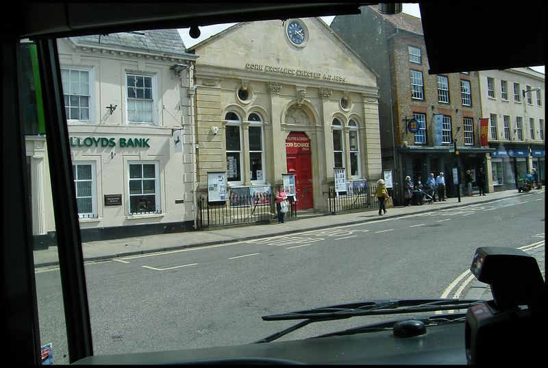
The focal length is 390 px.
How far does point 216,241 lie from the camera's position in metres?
12.1

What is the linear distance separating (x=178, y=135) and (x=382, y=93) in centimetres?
1280

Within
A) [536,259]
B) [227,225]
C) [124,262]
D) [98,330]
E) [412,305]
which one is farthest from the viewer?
[227,225]

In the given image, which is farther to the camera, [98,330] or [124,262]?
[124,262]

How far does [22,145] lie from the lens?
1276 mm

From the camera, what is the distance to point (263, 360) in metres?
1.29

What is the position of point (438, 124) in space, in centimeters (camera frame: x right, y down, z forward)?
(808, -293, 1939)

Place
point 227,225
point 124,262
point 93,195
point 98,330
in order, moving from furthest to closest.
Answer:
1. point 227,225
2. point 93,195
3. point 124,262
4. point 98,330

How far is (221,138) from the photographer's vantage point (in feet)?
54.2

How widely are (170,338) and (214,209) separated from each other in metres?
12.1

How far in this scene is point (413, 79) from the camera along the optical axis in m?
5.69

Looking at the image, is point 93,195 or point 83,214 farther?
point 93,195

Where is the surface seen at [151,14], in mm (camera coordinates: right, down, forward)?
(-413, -571, 1330)

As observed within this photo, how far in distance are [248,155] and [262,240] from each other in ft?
20.1

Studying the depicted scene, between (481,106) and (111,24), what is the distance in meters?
2.31

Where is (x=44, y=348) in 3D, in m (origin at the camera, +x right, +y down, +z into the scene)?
(-0.99, 0.71, 1.70)

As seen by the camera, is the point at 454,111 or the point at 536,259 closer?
the point at 536,259

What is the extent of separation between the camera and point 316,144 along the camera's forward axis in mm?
19875

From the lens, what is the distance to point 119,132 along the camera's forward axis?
13367mm

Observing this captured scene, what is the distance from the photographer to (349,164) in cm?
2084

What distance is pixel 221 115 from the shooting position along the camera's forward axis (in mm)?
16734

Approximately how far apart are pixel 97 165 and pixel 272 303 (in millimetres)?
9823

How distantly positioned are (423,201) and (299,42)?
36.5 ft
